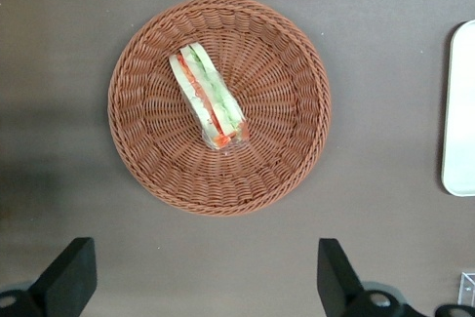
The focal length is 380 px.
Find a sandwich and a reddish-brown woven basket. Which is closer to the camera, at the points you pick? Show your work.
Sandwich: pixel (214, 105), depth ≈ 44.7 cm
Reddish-brown woven basket: pixel (268, 63), depth ≈ 53.0 cm
Compare the depths: 44.7 < 53.0
Closer: sandwich
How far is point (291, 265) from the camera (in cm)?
60.7
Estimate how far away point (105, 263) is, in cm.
59.8
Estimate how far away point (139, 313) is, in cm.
61.7
